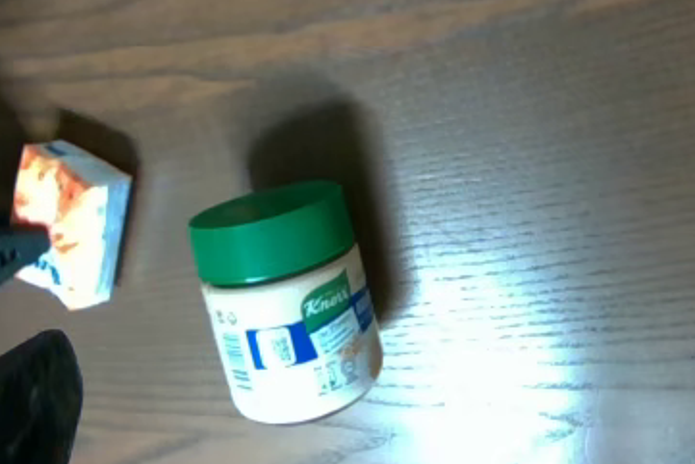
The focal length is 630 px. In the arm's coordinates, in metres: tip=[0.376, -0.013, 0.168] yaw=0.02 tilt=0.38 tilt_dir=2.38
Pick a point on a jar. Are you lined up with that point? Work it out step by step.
Jar: at (274, 245)
Going straight down, the gripper lands at: (494, 161)
Offset right in the image ≈ -0.073 m
Offset up in the image ≈ -0.025 m
Image right, in the arm's axes = (cos(yaw), sin(yaw)) = (cos(0.02), sin(0.02)) = (1.000, 0.020)
Image up, in the arm's axes = (-sin(yaw), cos(yaw)) = (-0.020, 1.000)
Move = offset right * image right + offset up * image up = -0.073 * (1.000, 0.020) + (-0.025) * (-0.020, 1.000) = (-0.072, -0.026) m
New position = tip + move = (0.376, -0.013) + (-0.072, -0.026) = (0.304, -0.039) m
Distance to move = sqrt((-0.072)^2 + (-0.026)^2) = 0.077 m
Lined up (within 0.02 m)? 0.077 >= 0.02, so no
